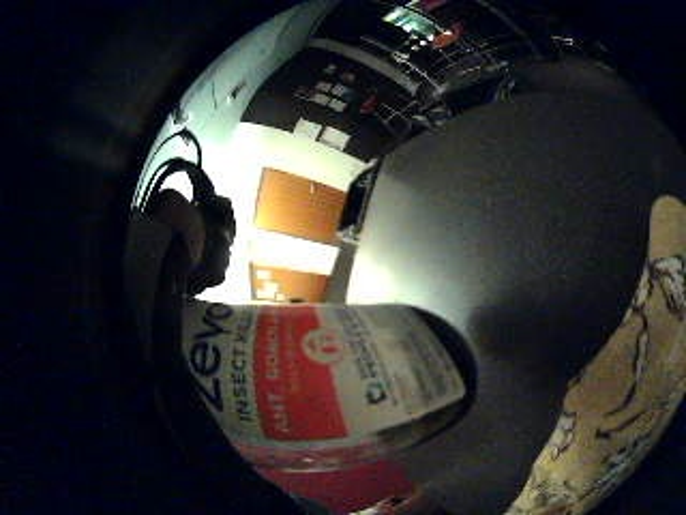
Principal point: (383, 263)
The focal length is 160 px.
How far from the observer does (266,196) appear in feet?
1.744

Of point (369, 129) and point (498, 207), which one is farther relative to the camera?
point (369, 129)

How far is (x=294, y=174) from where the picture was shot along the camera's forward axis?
0.543 metres

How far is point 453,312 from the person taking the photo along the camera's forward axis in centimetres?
7.9

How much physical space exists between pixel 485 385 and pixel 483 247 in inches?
2.63

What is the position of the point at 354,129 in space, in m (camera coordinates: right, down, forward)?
(-0.111, -0.514, 0.502)

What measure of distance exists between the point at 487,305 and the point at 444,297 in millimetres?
24

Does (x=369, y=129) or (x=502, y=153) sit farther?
(x=369, y=129)

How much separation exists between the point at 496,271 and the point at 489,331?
0.028 metres

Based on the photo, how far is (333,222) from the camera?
670 mm

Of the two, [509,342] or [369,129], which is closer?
[509,342]

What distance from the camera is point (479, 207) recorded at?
0.264 feet

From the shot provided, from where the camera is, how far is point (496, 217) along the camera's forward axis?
0.232 ft

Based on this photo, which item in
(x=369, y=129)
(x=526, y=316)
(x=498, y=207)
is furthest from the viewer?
(x=369, y=129)

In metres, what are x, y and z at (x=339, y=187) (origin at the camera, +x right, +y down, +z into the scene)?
(-0.182, -0.313, 0.622)

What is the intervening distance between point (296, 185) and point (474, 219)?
69.1 centimetres

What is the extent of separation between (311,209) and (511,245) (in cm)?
69.9

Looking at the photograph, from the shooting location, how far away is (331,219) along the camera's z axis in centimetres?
66.4

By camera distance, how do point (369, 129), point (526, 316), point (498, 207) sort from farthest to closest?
1. point (369, 129)
2. point (498, 207)
3. point (526, 316)

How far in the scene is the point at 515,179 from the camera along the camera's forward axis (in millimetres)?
64

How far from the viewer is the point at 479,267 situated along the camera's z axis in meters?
0.074

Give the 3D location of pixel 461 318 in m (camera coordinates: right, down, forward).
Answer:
(0.039, 0.028, 0.074)

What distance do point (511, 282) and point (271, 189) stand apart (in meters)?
0.755
